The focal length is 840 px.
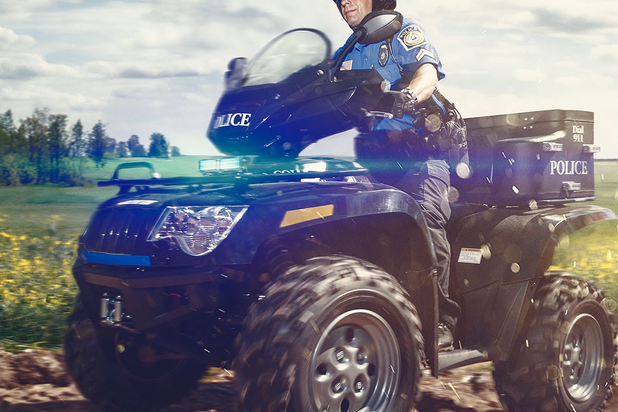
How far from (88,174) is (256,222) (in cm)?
141

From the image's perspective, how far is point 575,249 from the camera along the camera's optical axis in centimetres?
1231

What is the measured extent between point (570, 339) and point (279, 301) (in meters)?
2.37

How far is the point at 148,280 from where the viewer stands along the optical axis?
12.4 ft

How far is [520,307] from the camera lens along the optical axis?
485 cm

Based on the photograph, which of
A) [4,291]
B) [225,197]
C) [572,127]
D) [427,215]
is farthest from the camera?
[4,291]

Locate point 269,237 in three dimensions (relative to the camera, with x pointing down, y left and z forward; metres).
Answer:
(0.14, 0.18, 3.83)

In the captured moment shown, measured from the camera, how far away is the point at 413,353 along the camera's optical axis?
162 inches

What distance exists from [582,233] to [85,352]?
11145 mm

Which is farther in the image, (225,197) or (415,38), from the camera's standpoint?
(415,38)

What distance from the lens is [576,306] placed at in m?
5.08

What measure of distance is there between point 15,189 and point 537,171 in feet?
44.7

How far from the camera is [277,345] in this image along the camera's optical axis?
11.8 feet

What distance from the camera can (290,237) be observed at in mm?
4079

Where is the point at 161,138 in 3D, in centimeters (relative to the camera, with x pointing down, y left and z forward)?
(-36, 79, 446)

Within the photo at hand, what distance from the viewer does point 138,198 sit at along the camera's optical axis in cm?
422

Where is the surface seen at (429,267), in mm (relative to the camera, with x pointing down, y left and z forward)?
(322, -629, 4421)

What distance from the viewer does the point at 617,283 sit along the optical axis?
9.53m

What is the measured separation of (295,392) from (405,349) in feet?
2.42

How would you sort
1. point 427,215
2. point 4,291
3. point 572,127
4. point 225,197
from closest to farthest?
point 225,197 → point 427,215 → point 572,127 → point 4,291

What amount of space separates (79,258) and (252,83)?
1.30 metres

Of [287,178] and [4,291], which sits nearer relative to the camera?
[287,178]

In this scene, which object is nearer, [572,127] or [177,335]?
[177,335]
